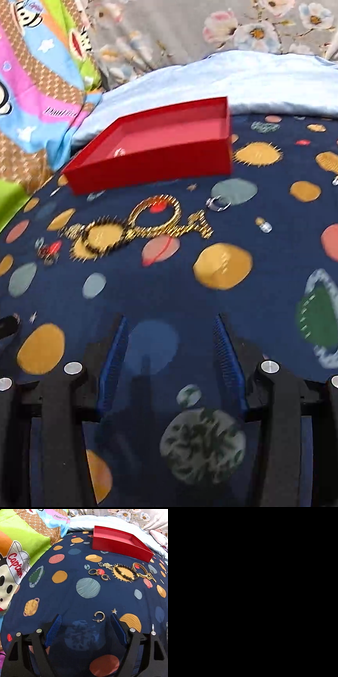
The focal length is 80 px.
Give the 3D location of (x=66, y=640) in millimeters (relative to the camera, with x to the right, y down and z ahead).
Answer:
(-27, 73, 105)

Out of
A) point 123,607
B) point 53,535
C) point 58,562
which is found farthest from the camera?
point 53,535

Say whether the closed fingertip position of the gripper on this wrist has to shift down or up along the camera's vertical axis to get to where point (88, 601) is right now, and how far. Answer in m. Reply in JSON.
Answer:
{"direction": "up", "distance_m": 0.019}

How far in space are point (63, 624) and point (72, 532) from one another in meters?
0.484

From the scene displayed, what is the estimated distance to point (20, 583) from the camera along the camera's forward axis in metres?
0.166

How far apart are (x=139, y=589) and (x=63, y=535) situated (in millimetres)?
431

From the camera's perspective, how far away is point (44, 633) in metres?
0.068

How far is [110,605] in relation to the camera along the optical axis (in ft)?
0.456

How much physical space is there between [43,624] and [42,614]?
0.019 m

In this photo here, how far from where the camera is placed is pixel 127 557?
22.8 cm

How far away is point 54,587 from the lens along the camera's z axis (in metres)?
0.157

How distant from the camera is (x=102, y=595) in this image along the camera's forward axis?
0.487 feet

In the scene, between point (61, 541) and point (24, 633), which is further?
point (61, 541)

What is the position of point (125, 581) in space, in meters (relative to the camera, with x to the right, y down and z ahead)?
(0.098, -0.027, 0.170)

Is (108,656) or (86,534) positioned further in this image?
(86,534)

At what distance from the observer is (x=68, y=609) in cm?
13.4

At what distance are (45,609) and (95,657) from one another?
0.120 metres

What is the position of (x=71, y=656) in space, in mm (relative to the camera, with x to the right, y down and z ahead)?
(-19, 95, 91)

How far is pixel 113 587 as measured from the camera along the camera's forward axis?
0.524 ft

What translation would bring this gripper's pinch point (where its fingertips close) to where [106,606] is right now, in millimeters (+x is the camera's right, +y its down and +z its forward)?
(38, -10, 7)

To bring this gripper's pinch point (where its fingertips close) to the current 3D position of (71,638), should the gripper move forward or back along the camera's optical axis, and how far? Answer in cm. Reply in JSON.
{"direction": "back", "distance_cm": 2.3}

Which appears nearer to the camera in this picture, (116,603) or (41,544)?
(116,603)

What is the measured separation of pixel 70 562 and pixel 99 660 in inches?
8.80

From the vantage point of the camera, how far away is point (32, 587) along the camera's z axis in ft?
0.516

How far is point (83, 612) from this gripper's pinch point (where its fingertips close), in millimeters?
3

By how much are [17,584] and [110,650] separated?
0.272m

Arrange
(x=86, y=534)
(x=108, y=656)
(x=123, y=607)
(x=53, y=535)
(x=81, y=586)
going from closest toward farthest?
1. (x=108, y=656)
2. (x=123, y=607)
3. (x=81, y=586)
4. (x=53, y=535)
5. (x=86, y=534)
